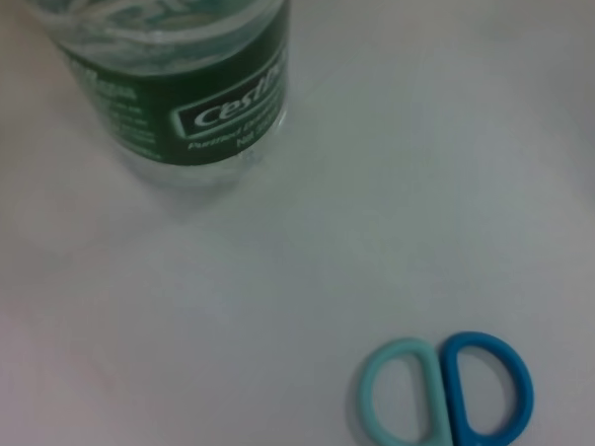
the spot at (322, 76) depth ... 21.8cm
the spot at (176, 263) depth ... 19.9cm
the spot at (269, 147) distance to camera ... 20.3cm
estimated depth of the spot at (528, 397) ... 18.8cm
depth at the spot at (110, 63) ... 12.9cm
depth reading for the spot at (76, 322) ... 19.3cm
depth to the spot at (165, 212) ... 20.4cm
